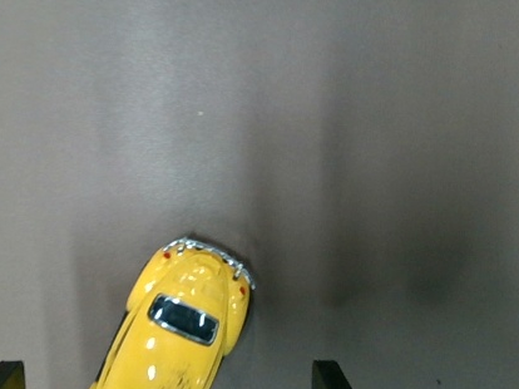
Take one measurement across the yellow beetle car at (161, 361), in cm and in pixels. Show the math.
Real span ~ 3.9 cm
Endpoints: (114, 339), (210, 385)
Span in pixels = sqrt((210 - 114)**2 + (385 - 339)**2) = 106 px
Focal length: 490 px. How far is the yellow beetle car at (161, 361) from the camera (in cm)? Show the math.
Depth = focal length * real span / span in pixels = 490 * 3.9 / 106 = 18.0 cm
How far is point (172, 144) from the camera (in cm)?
19.9
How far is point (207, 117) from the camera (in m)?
0.196
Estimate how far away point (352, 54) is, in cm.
18.8
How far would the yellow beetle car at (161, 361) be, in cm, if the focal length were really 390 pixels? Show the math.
Depth = focal length * real span / span in pixels = 390 * 3.9 / 106 = 14.3 cm
